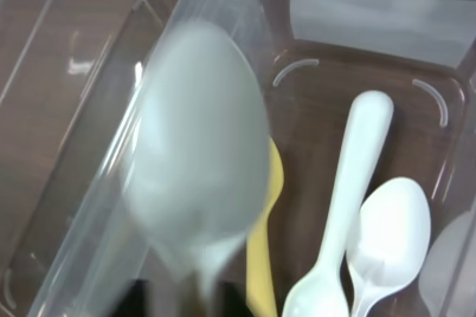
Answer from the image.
Suppose the right side of the image were blacked out. Would the white handle at <370, 116> be hidden?
Options: no | yes
yes
If you cropped rows off the top of the photo one at a time, which of the white handle at <370, 116> or the white utensil at <388, 245> would disappear first?
Options: the white handle | the white utensil
the white handle
Which side edge of the image, right or left, would the white handle at <370, 116> reach first if pushed sideways along the shortest route out?
Options: right | left
right
